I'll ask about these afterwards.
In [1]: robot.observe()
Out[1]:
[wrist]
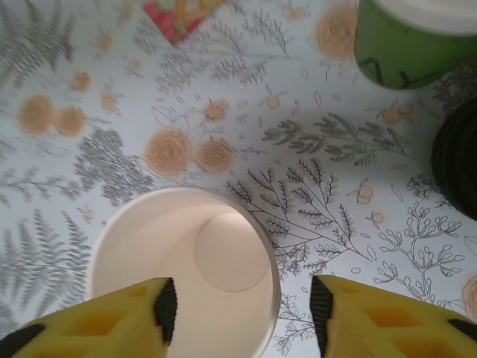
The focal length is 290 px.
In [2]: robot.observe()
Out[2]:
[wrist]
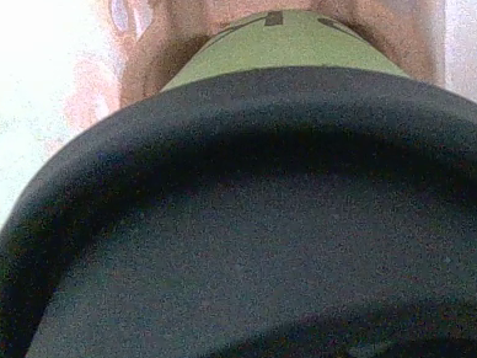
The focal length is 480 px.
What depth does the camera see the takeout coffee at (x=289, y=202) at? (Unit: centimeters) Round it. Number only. 6
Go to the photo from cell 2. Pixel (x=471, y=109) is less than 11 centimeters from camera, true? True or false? true
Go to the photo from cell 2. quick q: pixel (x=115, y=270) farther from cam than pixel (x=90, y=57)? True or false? false
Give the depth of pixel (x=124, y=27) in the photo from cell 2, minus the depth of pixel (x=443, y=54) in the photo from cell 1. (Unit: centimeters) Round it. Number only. 5
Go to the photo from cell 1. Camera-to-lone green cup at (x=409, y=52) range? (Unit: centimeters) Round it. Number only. 15
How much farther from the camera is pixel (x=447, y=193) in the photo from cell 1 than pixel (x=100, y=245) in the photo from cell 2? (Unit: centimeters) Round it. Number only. 11
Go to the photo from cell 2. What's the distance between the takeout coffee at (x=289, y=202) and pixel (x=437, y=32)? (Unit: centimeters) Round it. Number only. 16
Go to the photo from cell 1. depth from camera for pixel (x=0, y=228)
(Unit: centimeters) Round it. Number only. 28
